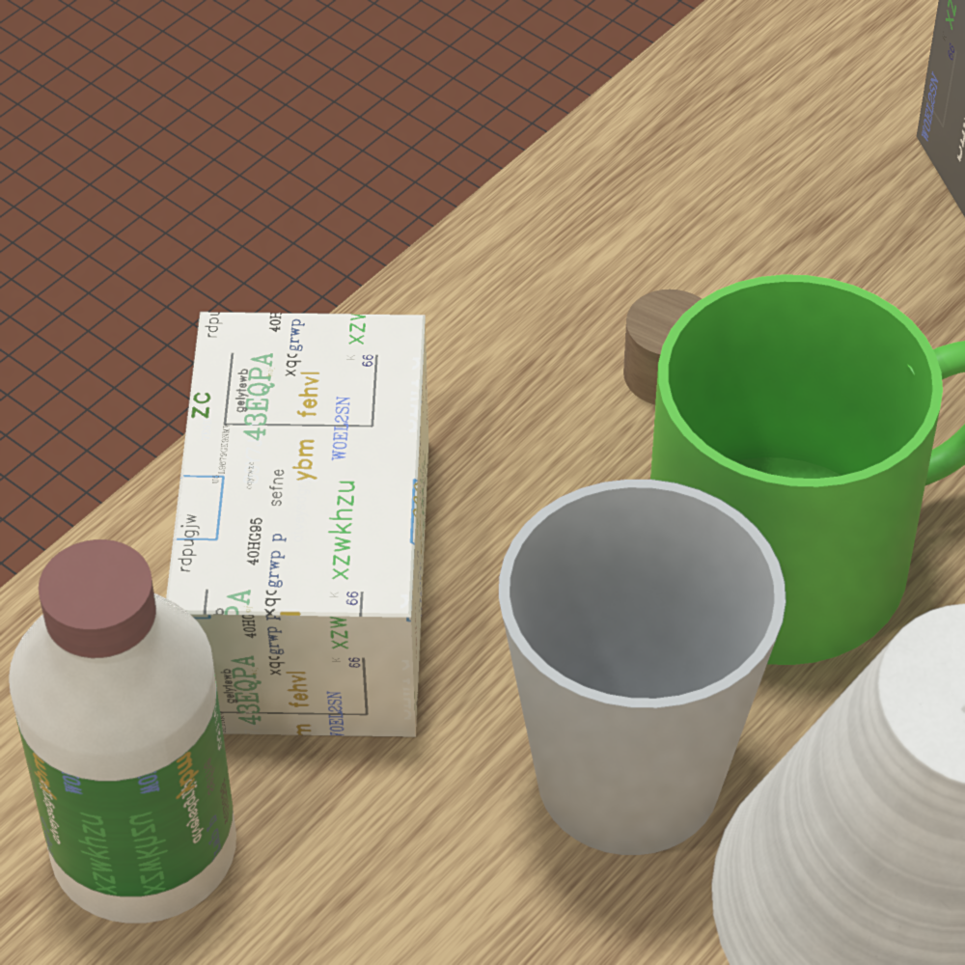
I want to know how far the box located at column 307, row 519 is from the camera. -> About 81.5 centimeters.
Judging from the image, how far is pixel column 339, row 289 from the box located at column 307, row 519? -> Approximately 126.0 centimeters.
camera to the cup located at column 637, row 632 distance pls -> I'd say 82.3 centimeters.
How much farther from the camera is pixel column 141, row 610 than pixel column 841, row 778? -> Roughly 19.0 centimeters farther from the camera.
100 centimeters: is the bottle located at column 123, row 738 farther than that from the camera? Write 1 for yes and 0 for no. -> 0
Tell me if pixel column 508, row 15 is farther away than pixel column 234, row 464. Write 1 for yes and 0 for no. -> 1
